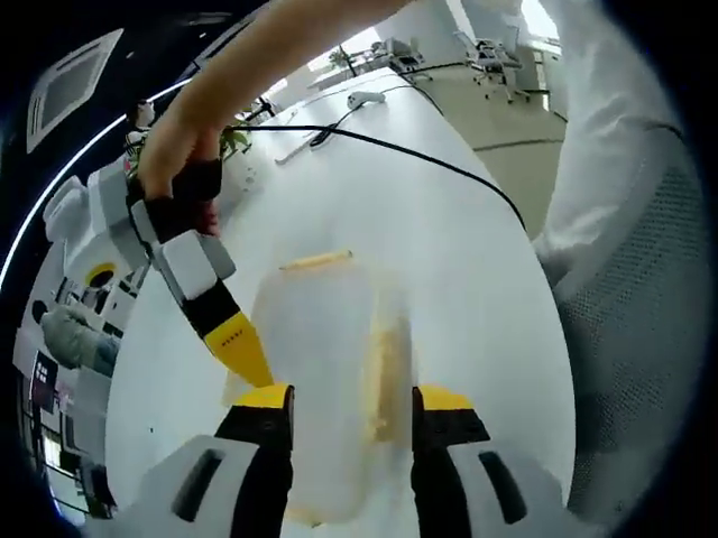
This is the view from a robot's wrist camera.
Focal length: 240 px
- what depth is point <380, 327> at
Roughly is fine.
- Roughly 21 cm.
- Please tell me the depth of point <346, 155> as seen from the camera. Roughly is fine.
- Looks like 43 cm.
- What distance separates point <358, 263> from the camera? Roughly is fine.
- Roughly 26 cm.
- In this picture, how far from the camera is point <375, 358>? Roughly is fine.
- About 19 cm from the camera.
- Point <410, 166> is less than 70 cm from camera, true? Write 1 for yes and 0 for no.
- 1
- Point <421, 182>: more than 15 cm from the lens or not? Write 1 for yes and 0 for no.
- 1
